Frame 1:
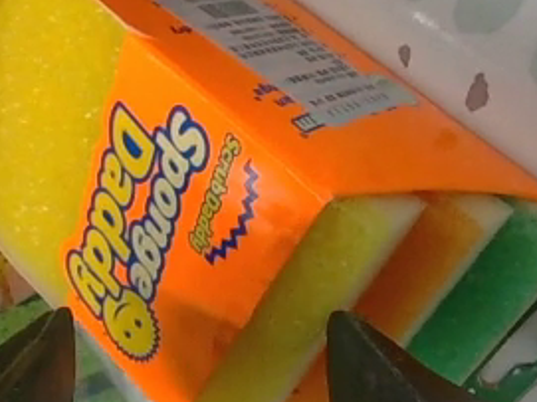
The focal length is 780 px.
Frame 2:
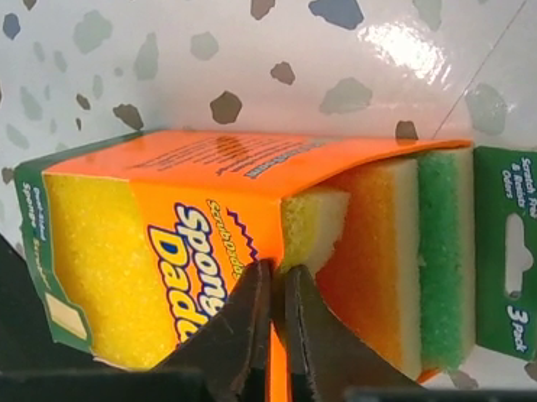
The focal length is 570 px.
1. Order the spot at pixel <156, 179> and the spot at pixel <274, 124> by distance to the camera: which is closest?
The spot at pixel <156, 179>
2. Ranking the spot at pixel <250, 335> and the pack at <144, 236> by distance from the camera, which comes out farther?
The pack at <144, 236>
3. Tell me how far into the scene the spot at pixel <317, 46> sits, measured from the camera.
0.190 m
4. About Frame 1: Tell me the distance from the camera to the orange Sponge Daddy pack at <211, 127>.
0.142 m
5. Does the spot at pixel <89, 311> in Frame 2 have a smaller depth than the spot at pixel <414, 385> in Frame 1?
No
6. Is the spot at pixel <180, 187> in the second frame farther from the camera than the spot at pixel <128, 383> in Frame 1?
No
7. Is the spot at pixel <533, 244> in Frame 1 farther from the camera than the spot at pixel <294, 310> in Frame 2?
Yes
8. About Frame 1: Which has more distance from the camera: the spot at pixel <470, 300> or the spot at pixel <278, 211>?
The spot at pixel <470, 300>
